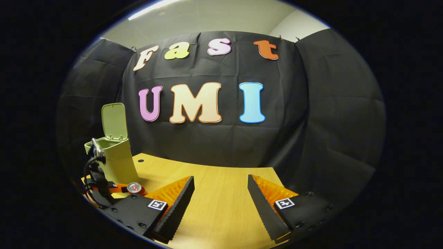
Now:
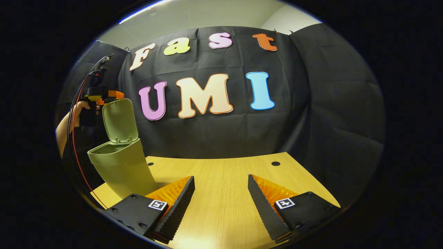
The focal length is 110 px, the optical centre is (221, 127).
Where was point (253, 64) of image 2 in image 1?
[249, 74]
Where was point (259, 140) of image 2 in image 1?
[244, 152]
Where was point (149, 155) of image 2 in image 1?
[142, 152]
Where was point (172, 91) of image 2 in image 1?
[166, 96]
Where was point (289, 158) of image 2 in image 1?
[274, 174]
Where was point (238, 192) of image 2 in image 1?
[206, 201]
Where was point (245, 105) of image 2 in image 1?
[234, 116]
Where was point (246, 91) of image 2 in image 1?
[238, 102]
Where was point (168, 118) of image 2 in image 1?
[161, 121]
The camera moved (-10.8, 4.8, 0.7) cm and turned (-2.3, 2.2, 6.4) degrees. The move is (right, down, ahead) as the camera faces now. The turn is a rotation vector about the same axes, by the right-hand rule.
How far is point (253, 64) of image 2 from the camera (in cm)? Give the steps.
Same point in image 1: (249, 74)
Lens distortion: too large to triangulate
Depth ≈ 62.7 cm
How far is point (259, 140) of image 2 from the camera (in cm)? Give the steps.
Same point in image 1: (244, 152)
Lens distortion: too large to triangulate
Depth ≈ 69.0 cm
